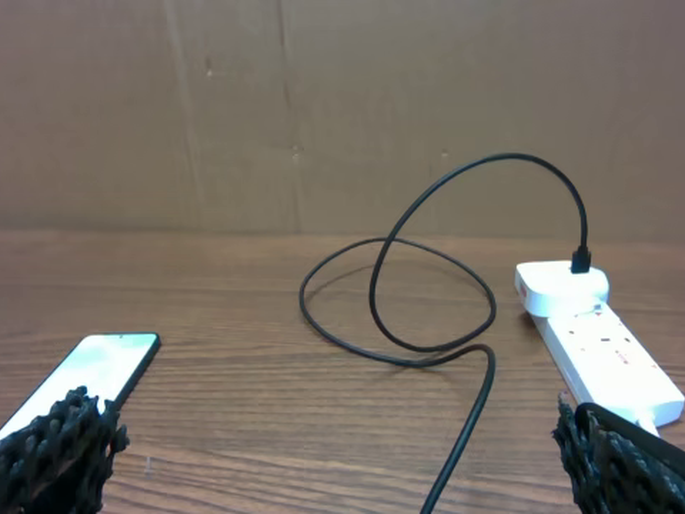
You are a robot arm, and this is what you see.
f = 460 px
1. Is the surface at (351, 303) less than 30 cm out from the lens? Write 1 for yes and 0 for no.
0
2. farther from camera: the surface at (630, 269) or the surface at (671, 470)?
The surface at (630, 269), by depth.
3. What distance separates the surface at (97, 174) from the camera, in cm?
The depth is 67.2 cm.
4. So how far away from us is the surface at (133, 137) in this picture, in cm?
The surface at (133, 137) sits about 63.4 cm away.
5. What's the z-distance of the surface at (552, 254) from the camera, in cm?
The surface at (552, 254) sits about 55.2 cm away.
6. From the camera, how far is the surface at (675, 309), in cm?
43.7 cm, roughly.
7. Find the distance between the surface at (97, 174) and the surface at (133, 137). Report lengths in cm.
I get 9.0 cm.
